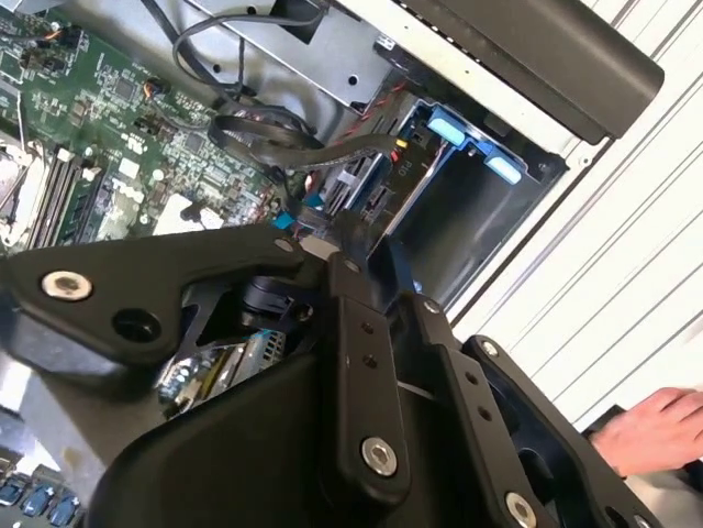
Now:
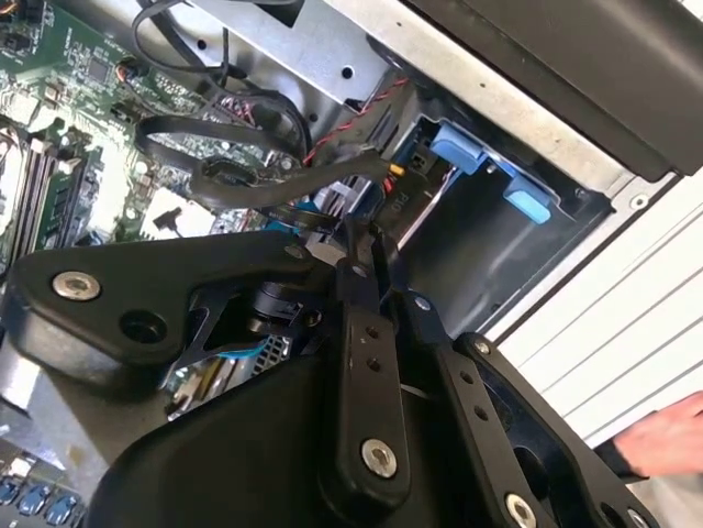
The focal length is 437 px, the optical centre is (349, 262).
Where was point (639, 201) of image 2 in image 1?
[585, 160]
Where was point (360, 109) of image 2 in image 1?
[362, 112]
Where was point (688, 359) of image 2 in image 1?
[646, 344]
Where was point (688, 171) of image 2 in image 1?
[618, 135]
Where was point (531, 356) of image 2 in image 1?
[510, 348]
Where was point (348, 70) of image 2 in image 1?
[354, 78]
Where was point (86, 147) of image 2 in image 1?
[106, 158]
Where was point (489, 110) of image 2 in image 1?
[472, 91]
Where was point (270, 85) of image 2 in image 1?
[277, 102]
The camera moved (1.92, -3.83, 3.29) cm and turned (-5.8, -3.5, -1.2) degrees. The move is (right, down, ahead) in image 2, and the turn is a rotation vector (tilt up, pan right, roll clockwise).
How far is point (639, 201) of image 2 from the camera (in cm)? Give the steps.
Same point in image 1: (585, 160)
Lens distortion: small
With the camera's turn undone = (585, 160) rotated by (5.8, 3.5, 1.2) degrees = (631, 113)
Shift in y = 113 - 201 = -88 px
Pixels from centre = 113 - 262 = -149 px
Depth = (focal length * move down - pixels from centre * move ahead) / shift = (437 * (-3.83) - (-149) * 3.29) / (-88) = (-1673.71 - (-490.21)) / (-88) = -1183.5 / (-88) = 13.4 cm
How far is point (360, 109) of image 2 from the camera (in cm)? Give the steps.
Same point in image 1: (362, 112)
Lens distortion: small
With the camera's turn undone = (362, 112) rotated by (5.8, 3.5, 1.2) degrees = (394, 60)
Shift in y = 60 - 109 = -49 px
Pixels from centre = 60 - 262 = -202 px
Depth = (focal length * move down - pixels from centre * move ahead) / shift = (437 * (-3.83) - (-202) * 3.29) / (-49) = (-1673.71 - (-664.58)) / (-49) = -1009.13 / (-49) = 20.6 cm
